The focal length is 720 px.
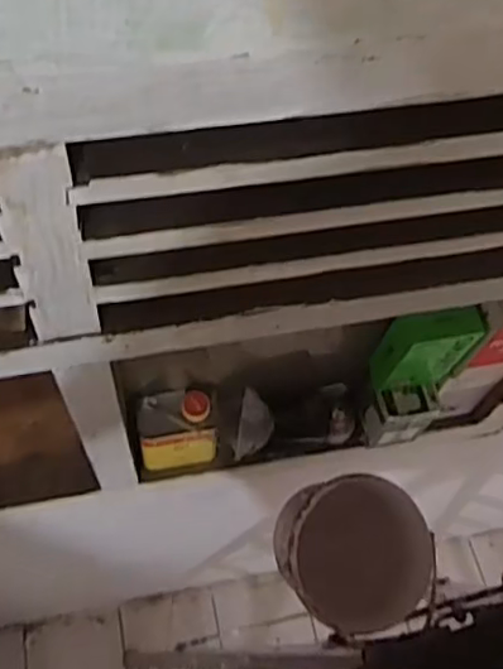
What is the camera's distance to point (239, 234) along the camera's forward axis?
1.767ft

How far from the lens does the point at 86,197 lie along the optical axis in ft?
1.490

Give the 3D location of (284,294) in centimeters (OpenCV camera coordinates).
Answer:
(2.9, -3.6, 63.2)

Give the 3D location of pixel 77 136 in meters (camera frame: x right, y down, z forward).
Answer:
(-0.098, -0.112, 0.396)

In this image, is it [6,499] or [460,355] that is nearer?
[460,355]

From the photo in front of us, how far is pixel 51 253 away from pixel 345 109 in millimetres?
230

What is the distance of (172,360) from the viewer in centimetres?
102.9

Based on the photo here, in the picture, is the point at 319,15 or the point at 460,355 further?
the point at 460,355

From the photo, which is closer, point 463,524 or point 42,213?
point 42,213

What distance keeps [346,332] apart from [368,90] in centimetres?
81.1

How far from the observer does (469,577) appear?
8.712ft

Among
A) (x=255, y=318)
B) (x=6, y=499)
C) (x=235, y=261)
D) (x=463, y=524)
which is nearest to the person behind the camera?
(x=235, y=261)

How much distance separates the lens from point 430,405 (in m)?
1.081

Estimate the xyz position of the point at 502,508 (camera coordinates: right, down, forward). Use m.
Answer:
(0.784, 0.536, 2.358)

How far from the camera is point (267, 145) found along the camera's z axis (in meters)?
0.464

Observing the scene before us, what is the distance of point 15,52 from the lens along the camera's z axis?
0.326 meters

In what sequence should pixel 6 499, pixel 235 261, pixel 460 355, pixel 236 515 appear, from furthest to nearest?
pixel 236 515, pixel 6 499, pixel 460 355, pixel 235 261

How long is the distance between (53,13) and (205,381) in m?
0.770

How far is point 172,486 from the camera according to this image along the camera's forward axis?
266.2 centimetres

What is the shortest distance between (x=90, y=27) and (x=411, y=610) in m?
0.832

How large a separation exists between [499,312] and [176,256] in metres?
0.501

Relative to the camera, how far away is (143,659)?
2.387m

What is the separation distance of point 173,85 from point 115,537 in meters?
2.517
